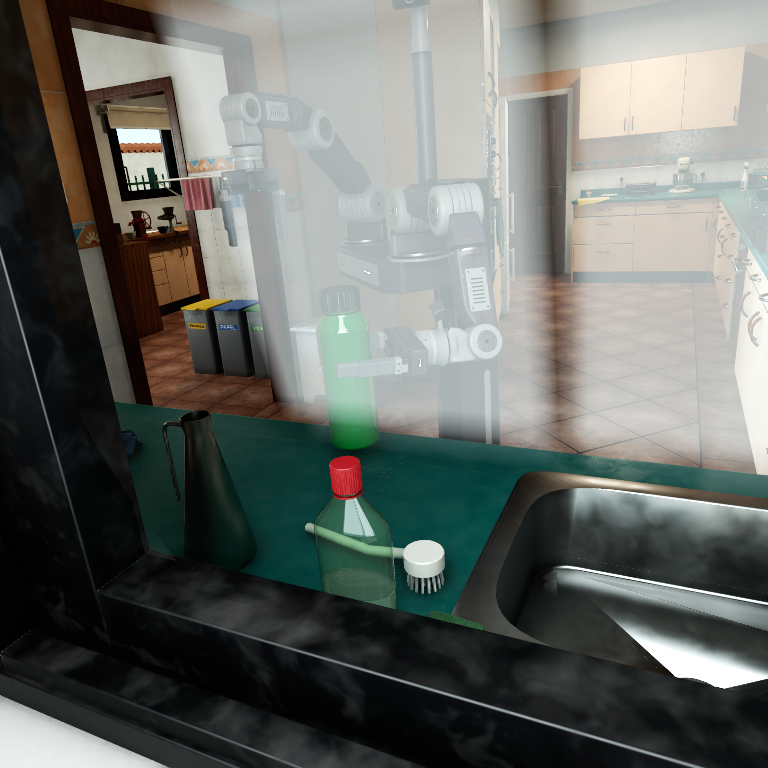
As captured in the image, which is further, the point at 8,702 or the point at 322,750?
the point at 8,702

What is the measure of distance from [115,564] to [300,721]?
8.53 inches

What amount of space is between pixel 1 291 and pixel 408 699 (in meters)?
0.413

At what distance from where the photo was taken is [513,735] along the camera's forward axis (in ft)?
1.290

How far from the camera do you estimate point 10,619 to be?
563mm

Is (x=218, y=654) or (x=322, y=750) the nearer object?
(x=322, y=750)

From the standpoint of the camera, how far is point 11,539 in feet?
1.862

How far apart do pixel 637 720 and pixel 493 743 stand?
0.092 m

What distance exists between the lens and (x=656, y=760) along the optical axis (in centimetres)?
35.4

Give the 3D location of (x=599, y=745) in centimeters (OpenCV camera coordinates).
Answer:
(12.8, 21.5, 36.8)

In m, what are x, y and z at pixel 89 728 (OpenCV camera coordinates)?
(-0.248, 0.290, 0.521)

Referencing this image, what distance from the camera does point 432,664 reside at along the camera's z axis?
1.412ft

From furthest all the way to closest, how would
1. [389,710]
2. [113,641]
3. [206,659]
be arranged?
[113,641], [206,659], [389,710]

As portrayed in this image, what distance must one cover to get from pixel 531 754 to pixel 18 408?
17.87 inches

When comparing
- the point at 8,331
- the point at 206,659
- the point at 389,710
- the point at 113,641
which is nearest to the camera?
the point at 389,710

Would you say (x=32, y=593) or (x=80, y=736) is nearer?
(x=80, y=736)

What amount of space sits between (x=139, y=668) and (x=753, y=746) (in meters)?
0.452

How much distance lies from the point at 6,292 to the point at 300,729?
0.386 m

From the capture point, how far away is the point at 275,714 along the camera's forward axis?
1.537 feet

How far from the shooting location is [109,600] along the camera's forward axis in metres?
0.534

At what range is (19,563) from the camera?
576mm

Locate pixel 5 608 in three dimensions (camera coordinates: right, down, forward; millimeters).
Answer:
(-341, 203, 558)

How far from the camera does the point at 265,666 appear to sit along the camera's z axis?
475 mm
